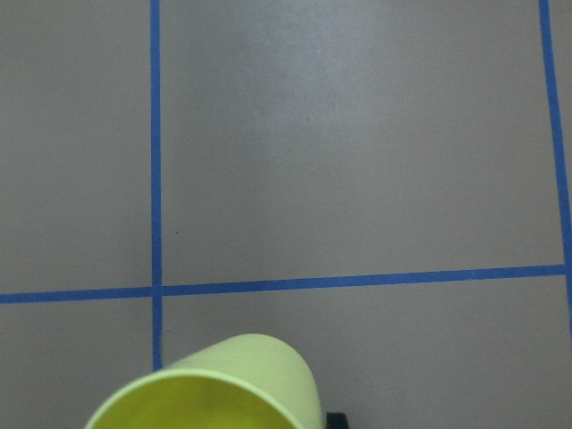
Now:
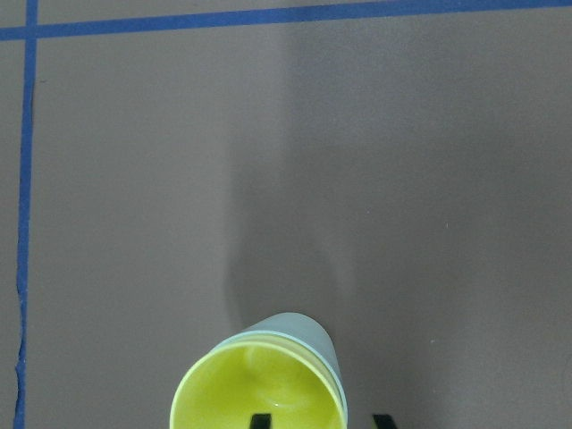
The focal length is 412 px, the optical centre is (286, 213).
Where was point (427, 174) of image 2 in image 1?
[446, 385]
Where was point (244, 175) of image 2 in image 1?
[319, 391]
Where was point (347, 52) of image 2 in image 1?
[385, 301]
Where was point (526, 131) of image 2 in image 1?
[505, 354]
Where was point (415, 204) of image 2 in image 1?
[439, 406]
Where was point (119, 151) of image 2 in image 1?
hidden
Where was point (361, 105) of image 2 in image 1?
[398, 339]
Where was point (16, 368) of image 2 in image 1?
out of view
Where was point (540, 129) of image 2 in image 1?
[513, 352]
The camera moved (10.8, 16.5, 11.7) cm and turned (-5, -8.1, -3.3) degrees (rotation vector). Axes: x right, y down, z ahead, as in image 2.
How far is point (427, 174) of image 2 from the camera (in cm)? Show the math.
In image 1: (446, 385)
Lens distortion: small
Without the rotation = (446, 385) rotated by (5, 8.1, 3.3) degrees = (501, 365)
Disparity in y = 365 − 174 = 191 px
Pixels from centre = 365 − 213 = 152 px
Depth = (focal length × move down − pixels from centre × move ahead) / disparity = (412 × 16.5 − 152 × 11.7) / 191 = (6798 − 1778.4) / 191 = 5019.6 / 191 = 26.3 cm
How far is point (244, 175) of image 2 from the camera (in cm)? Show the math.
In image 1: (319, 391)
Lens distortion: small
Without the rotation = (319, 391) rotated by (5, 8.1, 3.3) degrees = (367, 356)
Disparity in y = 356 − 175 = 181 px
Pixels from centre = 356 − 213 = 143 px
Depth = (focal length × move down − pixels from centre × move ahead) / disparity = (412 × 16.5 − 143 × 11.7) / 181 = (6798 − 1673.1) / 181 = 5124.9 / 181 = 28.3 cm
